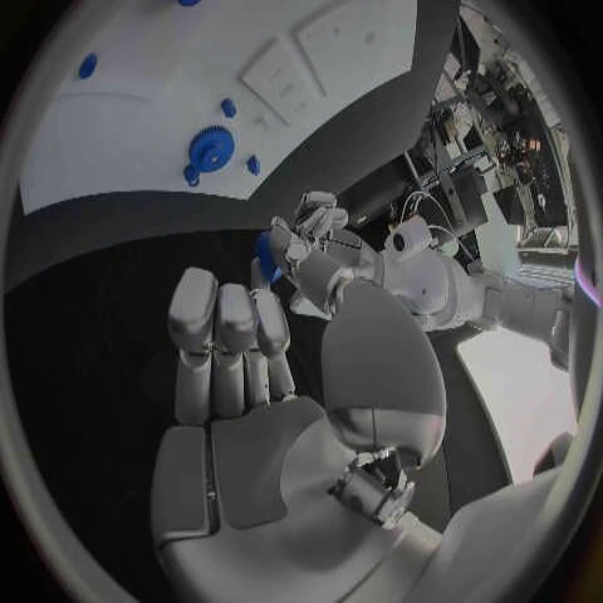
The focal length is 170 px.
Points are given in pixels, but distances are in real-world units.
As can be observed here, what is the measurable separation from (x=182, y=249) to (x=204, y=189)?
0.457 m

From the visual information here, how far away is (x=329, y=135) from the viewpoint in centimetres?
27.4

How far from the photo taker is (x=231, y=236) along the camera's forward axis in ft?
2.748

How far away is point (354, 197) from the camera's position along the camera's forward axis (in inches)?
49.57

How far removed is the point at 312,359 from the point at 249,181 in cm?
103.1

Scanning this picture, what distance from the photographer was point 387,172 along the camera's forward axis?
3.520ft

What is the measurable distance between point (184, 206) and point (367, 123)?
0.395 meters

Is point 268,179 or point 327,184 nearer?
point 268,179

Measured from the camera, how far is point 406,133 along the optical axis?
1.119 ft

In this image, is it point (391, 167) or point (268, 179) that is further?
point (391, 167)

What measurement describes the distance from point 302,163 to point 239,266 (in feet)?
1.922

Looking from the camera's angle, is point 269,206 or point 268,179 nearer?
point 268,179

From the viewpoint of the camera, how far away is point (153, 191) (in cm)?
17.3

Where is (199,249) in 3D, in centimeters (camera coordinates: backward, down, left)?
(-64.9, -17.7, 42.0)

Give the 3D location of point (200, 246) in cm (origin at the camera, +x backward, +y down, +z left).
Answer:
(-65.7, -18.8, 42.0)

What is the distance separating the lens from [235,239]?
85.9cm

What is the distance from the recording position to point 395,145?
1.292ft

